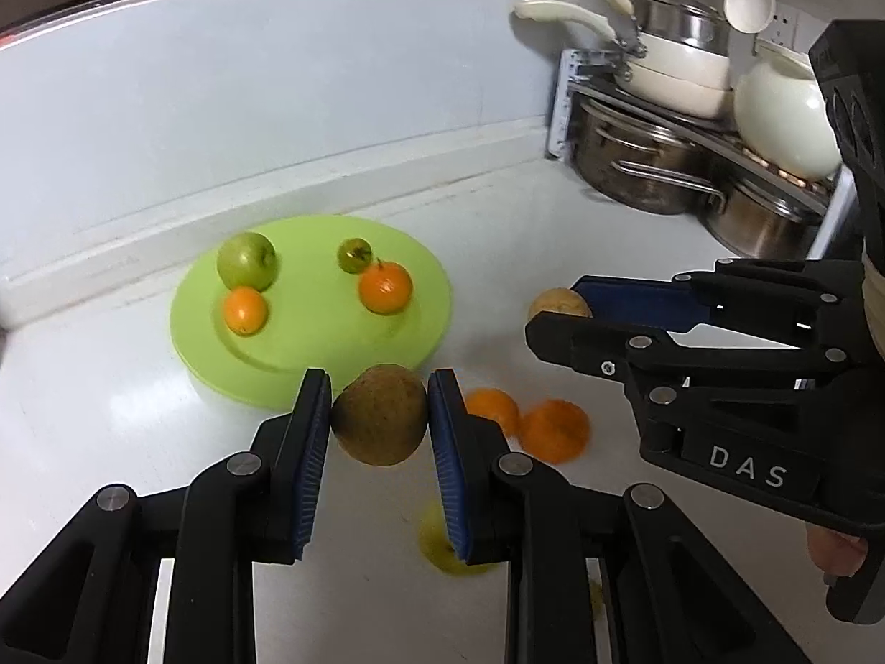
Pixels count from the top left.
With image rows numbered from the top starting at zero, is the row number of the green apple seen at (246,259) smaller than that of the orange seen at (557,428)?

yes

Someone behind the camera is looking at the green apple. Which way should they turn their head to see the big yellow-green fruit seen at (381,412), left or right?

right

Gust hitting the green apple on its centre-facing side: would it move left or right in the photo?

left

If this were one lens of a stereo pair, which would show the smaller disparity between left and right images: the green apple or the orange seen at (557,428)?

the green apple

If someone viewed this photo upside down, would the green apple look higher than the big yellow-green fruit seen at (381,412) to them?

no

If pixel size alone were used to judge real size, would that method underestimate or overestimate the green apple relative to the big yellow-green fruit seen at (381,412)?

underestimate

